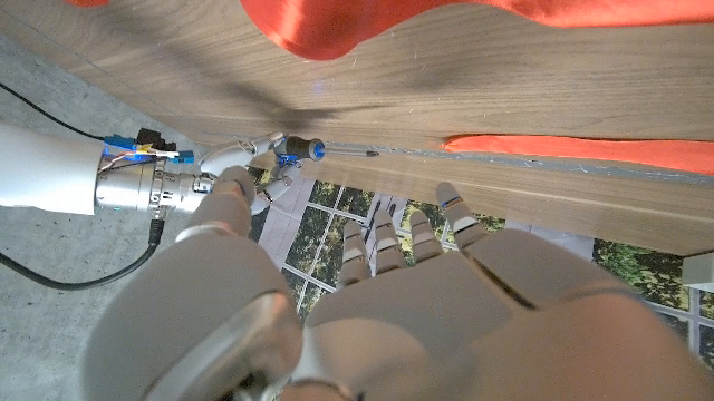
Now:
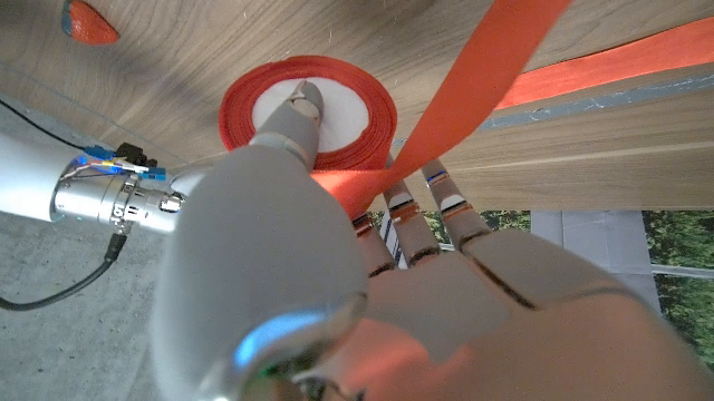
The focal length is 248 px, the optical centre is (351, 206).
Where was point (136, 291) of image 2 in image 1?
[121, 235]
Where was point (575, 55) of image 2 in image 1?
[575, 135]
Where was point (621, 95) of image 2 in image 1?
[604, 168]
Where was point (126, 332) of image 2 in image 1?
[113, 273]
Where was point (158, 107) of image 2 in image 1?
[149, 64]
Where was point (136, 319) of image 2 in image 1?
[123, 261]
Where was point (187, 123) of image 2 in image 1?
[181, 85]
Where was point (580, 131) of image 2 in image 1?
[563, 182]
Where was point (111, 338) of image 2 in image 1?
[98, 277]
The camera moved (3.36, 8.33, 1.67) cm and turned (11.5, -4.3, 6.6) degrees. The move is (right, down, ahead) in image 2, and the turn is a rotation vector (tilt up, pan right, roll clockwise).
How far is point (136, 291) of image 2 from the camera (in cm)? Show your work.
In image 1: (121, 235)
Lens distortion: small, but non-square pixels can throw off triangulation
Depth by eye ≈ 82.2 cm
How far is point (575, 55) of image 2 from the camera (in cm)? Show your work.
In image 1: (575, 135)
Lens distortion: small, but non-square pixels can throw off triangulation
Depth by eye ≈ 22.6 cm
